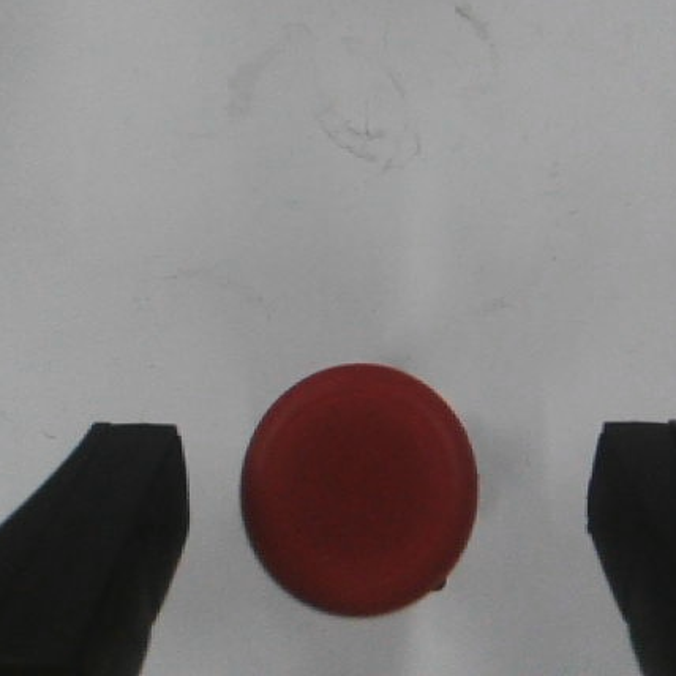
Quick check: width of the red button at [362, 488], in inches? It measures about 1.7 inches.
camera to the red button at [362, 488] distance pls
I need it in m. The depth is 0.149 metres.
